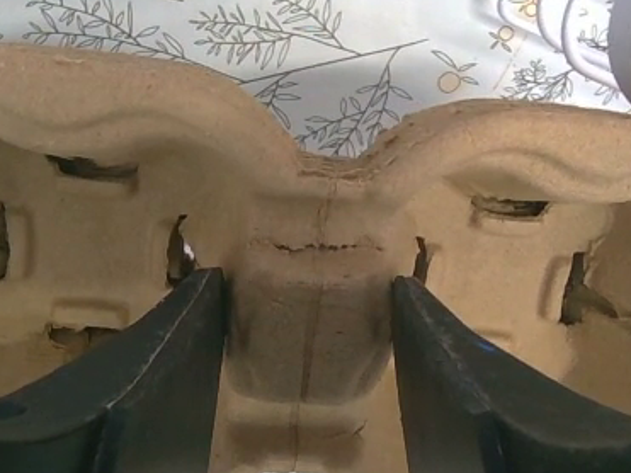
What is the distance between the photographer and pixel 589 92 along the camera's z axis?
262 millimetres

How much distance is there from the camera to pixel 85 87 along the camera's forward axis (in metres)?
0.12

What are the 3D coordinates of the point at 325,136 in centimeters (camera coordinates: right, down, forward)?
(0.4, -3.7, 25.0)

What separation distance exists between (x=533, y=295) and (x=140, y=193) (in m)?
0.11

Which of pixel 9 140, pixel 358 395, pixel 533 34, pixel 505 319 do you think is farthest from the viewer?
pixel 533 34

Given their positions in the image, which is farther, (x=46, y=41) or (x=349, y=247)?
(x=46, y=41)

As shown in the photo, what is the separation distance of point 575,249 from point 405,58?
10.0 cm

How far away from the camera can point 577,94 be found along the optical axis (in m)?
0.26

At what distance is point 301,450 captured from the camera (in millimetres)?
153

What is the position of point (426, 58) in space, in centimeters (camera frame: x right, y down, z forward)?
(4.1, -6.6, 24.5)

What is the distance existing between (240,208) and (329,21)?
12.1 cm

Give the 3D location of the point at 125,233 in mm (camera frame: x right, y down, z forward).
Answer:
(-48, -1, 168)

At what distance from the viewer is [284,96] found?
9.50 inches

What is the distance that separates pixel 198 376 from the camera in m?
0.10

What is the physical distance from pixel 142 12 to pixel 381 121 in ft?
0.31

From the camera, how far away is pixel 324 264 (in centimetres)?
13.5

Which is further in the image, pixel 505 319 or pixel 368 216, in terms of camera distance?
pixel 505 319

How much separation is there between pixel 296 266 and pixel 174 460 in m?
0.06

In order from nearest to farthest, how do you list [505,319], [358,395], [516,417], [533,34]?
[516,417] → [358,395] → [505,319] → [533,34]

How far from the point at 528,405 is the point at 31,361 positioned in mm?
145

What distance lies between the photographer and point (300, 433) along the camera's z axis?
152 millimetres

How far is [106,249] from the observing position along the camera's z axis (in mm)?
170

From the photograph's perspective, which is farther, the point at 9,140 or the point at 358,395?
the point at 358,395
